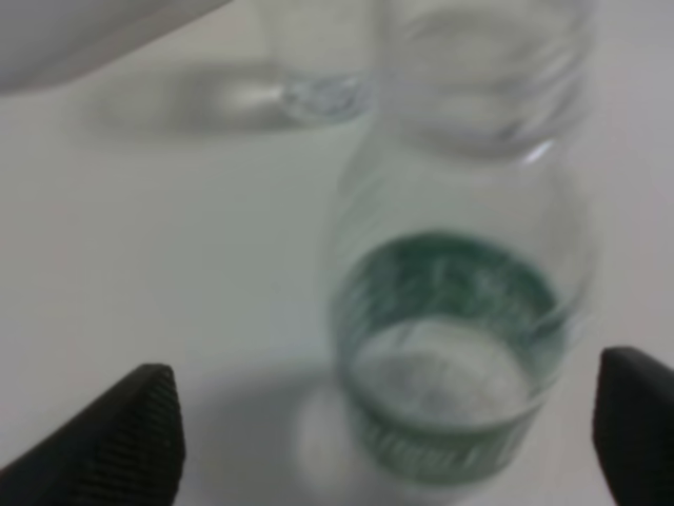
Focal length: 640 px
(1) Camera distance of the spot at (571,486)?
Solution: Close to 19.8cm.
(2) How much distance separates the camera from the spot at (164,176)?
Solution: About 29.5cm from the camera.
(3) Can you tell if the spot at (612,41) is closer to the camera than the spot at (304,356)? (yes/no)
Solution: no
(4) For the log: distance between the spot at (605,274) and the spot at (612,41)?
Solution: It's about 17.3cm.
(5) what is distance of the spot at (568,69) to the camera
Solution: The depth is 34.4cm.
